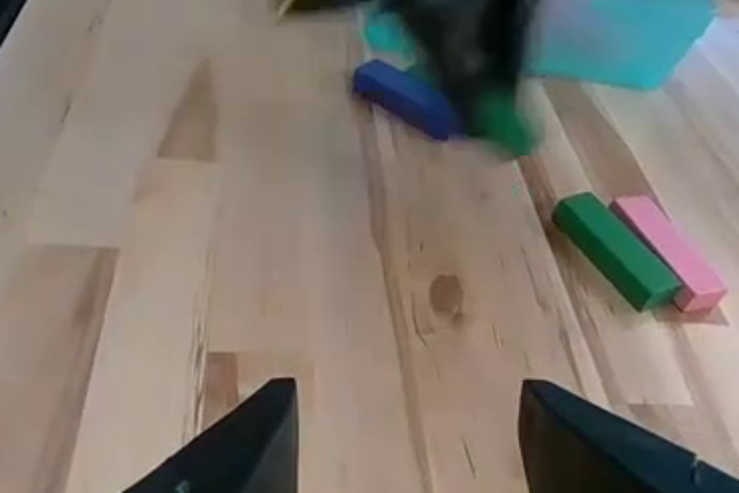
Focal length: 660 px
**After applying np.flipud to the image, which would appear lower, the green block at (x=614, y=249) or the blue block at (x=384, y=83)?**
the blue block

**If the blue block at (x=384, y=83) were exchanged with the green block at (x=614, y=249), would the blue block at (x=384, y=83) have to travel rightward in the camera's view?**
yes

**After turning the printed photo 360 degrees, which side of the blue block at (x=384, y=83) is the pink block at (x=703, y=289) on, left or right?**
right

